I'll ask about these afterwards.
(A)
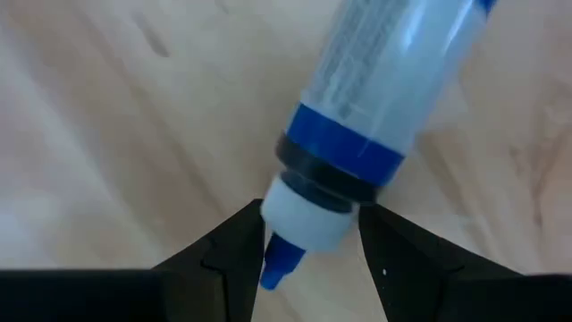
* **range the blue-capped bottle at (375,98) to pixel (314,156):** 0.8 inches
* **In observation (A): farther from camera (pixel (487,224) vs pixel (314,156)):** Pixel (487,224)
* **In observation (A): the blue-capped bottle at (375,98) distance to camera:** 2.8 inches
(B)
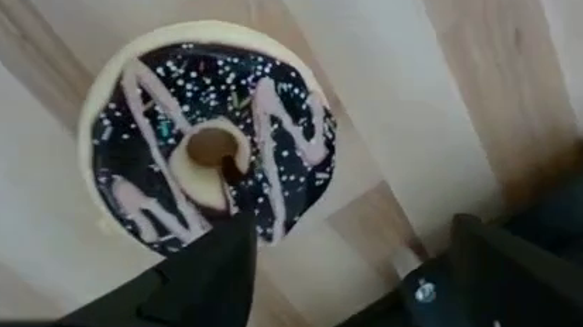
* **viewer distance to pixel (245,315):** 3.8 inches
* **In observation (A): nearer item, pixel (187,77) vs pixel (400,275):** Pixel (400,275)
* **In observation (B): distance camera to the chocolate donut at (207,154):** 6.1 inches
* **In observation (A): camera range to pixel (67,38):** 4.1 inches
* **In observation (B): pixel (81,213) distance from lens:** 7.1 inches
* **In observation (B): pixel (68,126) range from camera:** 6.5 inches
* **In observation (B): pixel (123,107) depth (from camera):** 5.4 inches
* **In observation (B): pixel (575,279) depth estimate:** 2.8 inches
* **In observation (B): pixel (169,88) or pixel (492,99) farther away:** Pixel (492,99)
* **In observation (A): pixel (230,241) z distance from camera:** 2.8 inches
